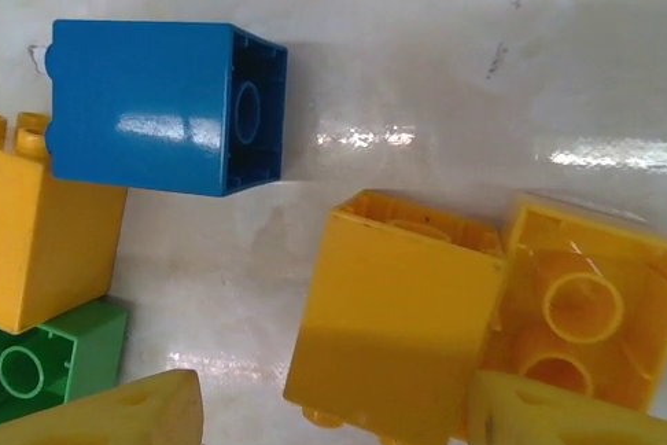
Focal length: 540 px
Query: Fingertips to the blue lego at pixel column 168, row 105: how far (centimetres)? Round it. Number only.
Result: 6
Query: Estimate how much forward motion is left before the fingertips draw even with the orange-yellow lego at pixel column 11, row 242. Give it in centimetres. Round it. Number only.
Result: 3
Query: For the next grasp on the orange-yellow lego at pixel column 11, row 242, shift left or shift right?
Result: left
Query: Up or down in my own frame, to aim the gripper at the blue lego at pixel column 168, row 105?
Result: up
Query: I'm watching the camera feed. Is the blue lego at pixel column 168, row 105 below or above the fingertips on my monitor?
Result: above
